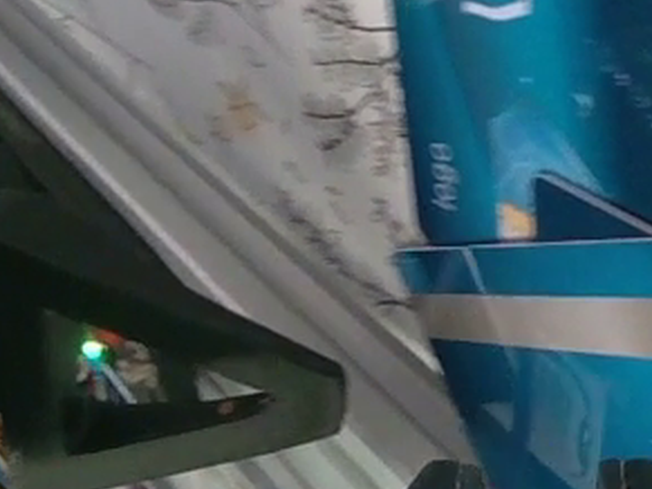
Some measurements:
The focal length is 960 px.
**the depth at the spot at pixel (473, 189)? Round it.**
14 centimetres

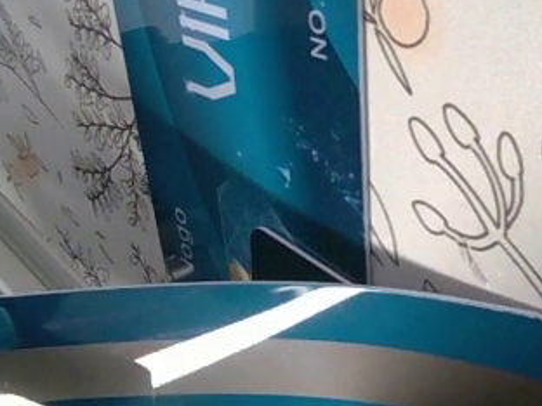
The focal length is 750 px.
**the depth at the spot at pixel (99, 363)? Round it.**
11 centimetres

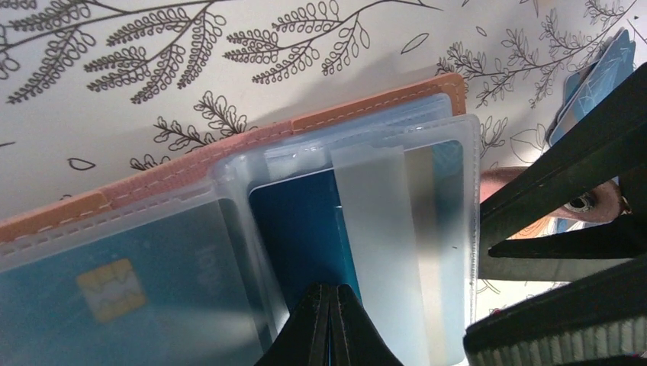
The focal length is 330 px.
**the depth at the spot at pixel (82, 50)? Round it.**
6 centimetres

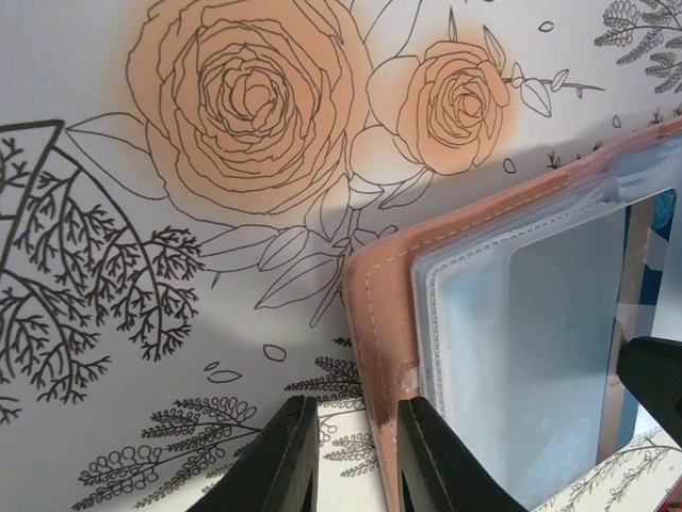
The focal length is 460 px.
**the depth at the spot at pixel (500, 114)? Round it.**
10 centimetres

